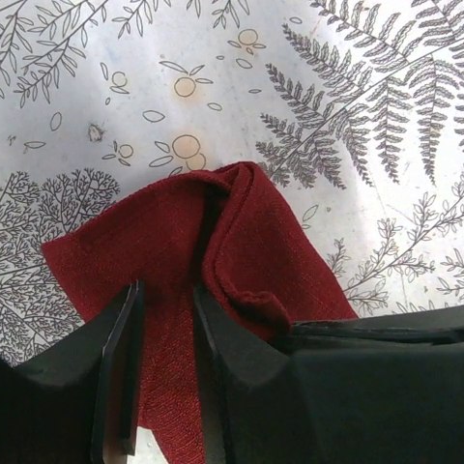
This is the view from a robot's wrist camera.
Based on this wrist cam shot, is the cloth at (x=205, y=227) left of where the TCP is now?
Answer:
No.
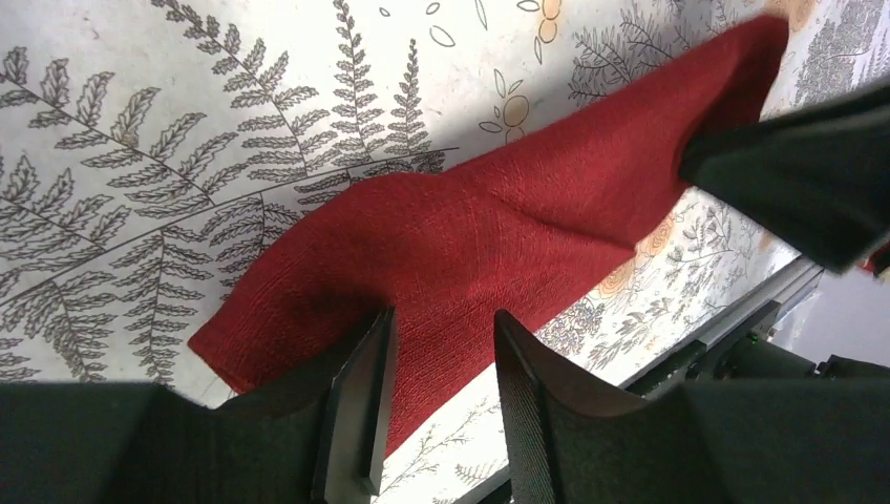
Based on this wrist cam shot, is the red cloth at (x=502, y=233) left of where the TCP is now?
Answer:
No.
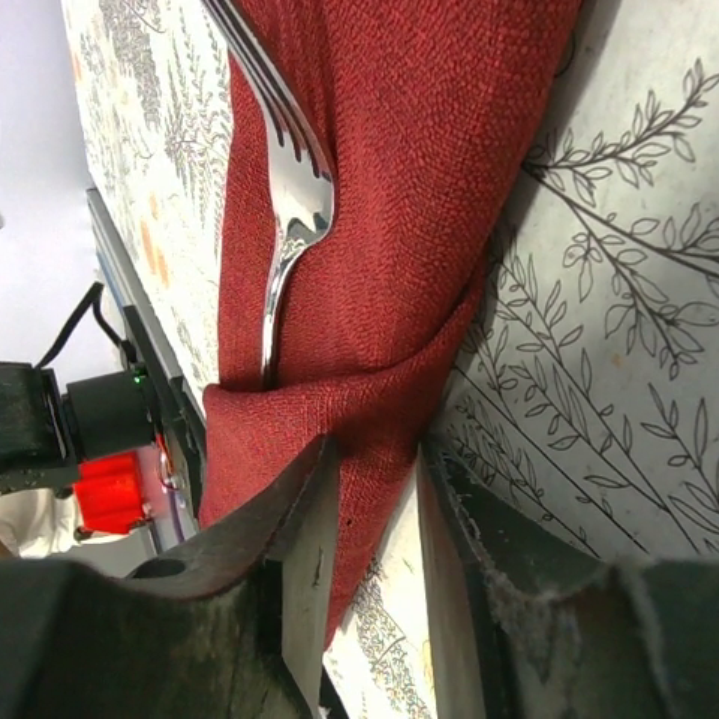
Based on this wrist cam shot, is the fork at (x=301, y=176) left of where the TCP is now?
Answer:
Yes.
